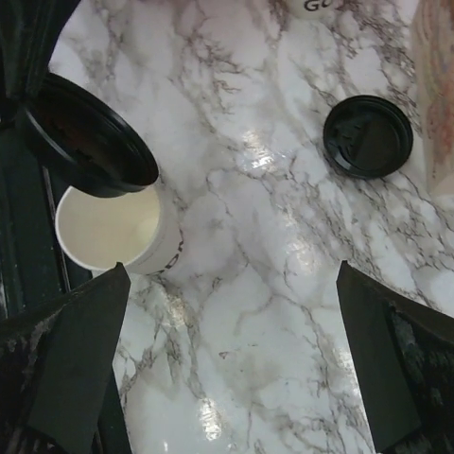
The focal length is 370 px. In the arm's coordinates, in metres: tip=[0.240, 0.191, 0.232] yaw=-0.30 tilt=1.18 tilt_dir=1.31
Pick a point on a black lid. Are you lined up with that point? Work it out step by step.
Black lid: pixel (367, 128)
Where the gripper would land if it went straight down: (263, 318)
Error right in the picture: about 0.115 m
Error up in the picture: about 0.189 m
Picture right, in the arm's axes = (cos(yaw), sin(yaw)) = (cos(-0.30), sin(-0.30)) = (0.955, -0.296)
Picture up, in the arm's axes = (-sin(yaw), cos(yaw)) = (0.296, 0.955)
Move = error right * picture right + error up * picture up = 0.115 * (0.955, -0.296) + 0.189 * (0.296, 0.955) = (0.166, 0.146) m
Target = tip + move = (0.240, 0.191) + (0.166, 0.146) = (0.406, 0.337) m
Length of the move = sqrt(0.166^2 + 0.146^2) = 0.221 m
Lined up (within 0.02 m)? 0.221 >= 0.02, so no
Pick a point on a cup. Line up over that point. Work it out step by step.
Cup: pixel (131, 229)
Where the gripper would land if it went straight down: (263, 318)
Error right in the picture: about -0.138 m
Error up in the picture: about 0.095 m
Picture right, in the arm's axes = (cos(yaw), sin(yaw)) = (cos(-0.30), sin(-0.30)) = (0.955, -0.296)
Picture up, in the arm's axes = (-sin(yaw), cos(yaw)) = (0.296, 0.955)
Move = error right * picture right + error up * picture up = -0.138 * (0.955, -0.296) + 0.095 * (0.296, 0.955) = (-0.104, 0.132) m
Target = tip + move = (0.240, 0.191) + (-0.104, 0.132) = (0.136, 0.323) m
Length of the move = sqrt((-0.104)^2 + 0.132^2) = 0.168 m
Lined up before the move (within 0.02 m)? 0.168 >= 0.02, so no
